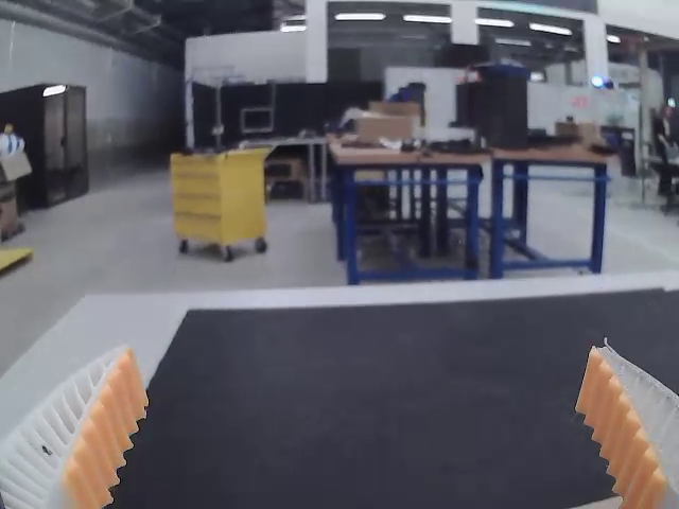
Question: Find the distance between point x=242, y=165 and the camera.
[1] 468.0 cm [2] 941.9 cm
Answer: [1]

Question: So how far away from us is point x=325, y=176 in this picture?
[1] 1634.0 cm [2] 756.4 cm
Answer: [2]

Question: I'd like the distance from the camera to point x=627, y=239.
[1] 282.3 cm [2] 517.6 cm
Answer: [2]

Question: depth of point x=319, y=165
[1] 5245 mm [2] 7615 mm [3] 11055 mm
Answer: [2]

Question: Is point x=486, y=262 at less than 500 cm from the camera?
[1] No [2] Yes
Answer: [2]

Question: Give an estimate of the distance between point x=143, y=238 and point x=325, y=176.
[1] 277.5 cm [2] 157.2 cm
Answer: [1]

